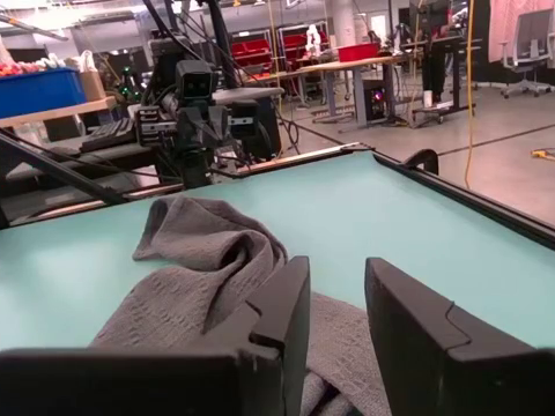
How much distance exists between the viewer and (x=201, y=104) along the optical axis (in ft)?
1.850

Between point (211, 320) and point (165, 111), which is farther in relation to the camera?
point (165, 111)

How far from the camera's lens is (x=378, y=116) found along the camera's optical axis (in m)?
3.790

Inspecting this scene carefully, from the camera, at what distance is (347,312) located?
0.331 metres

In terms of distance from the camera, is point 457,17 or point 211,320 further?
point 457,17

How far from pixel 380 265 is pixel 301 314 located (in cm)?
2.8

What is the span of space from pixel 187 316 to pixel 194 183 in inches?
17.37

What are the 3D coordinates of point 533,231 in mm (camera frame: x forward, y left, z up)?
(405, -290, -27)

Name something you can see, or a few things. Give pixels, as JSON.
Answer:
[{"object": "towel", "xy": [205, 266]}]

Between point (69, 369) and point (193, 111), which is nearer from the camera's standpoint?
point (69, 369)

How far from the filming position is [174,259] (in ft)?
1.658

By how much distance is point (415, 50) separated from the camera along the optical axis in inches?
143.96

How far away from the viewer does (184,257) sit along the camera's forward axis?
1.604ft

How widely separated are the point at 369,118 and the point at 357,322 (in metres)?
3.754

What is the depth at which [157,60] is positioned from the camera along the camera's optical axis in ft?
1.826

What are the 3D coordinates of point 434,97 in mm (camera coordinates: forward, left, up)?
(3722, -1599, 1126)

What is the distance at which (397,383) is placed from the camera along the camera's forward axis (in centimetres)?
7.8
